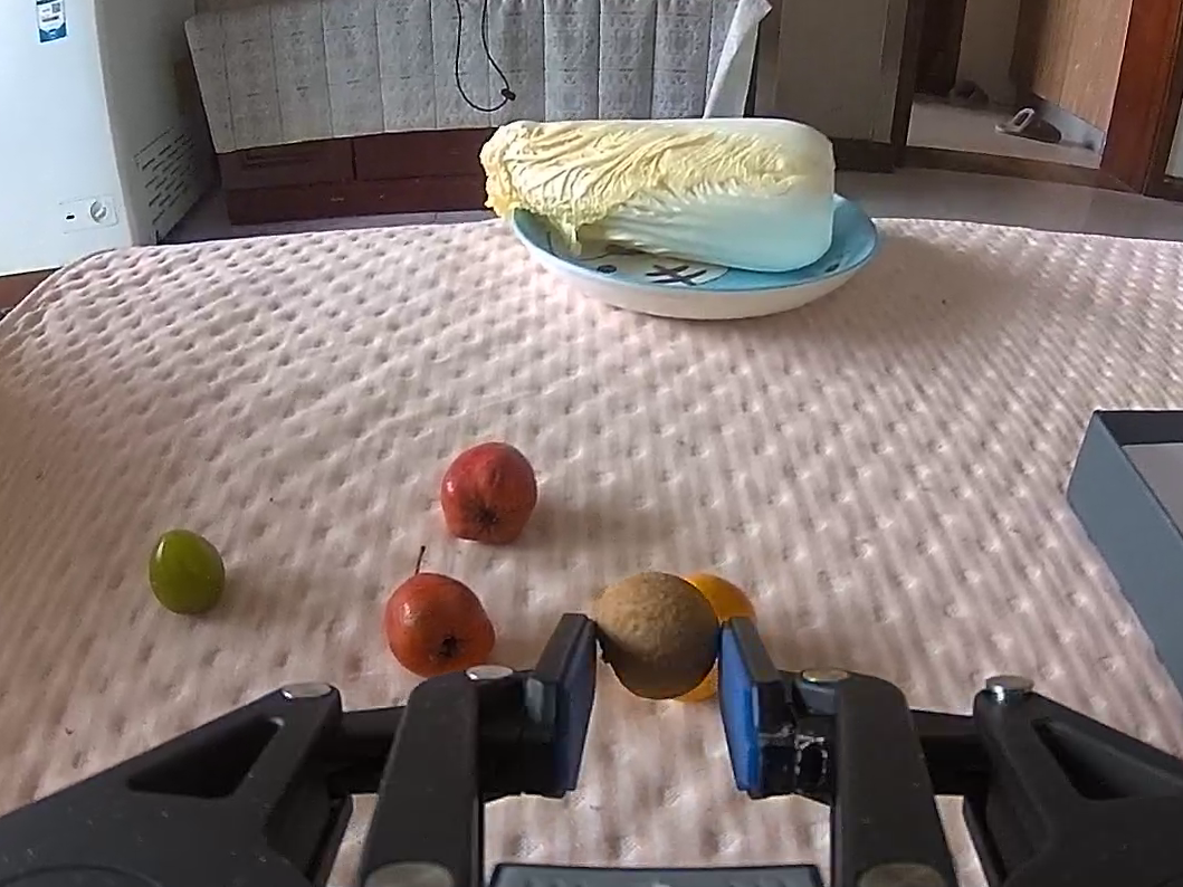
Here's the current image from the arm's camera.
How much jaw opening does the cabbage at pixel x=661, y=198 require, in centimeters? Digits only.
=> 7.5
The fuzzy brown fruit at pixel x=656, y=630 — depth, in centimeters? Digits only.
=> 14.2
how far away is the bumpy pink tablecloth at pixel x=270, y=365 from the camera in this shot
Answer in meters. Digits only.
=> 0.371
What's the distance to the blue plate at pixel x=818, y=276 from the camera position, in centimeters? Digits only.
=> 40.1
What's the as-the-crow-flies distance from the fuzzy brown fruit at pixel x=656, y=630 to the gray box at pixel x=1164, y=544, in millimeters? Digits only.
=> 196
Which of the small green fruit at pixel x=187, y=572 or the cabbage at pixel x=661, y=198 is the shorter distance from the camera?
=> small green fruit
